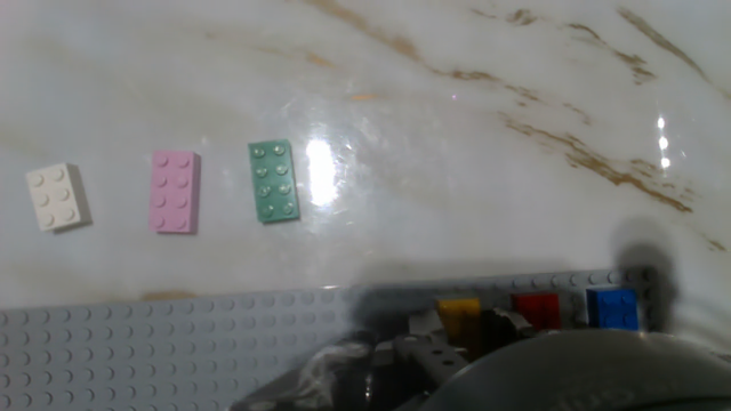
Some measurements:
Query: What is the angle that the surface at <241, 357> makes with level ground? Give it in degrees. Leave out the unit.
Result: 1
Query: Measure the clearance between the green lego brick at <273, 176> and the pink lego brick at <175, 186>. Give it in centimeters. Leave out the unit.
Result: 2.0
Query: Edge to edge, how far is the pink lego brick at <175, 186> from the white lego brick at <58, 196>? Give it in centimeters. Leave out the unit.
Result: 2.4
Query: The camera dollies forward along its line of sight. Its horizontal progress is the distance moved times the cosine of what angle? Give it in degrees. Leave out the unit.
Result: 86
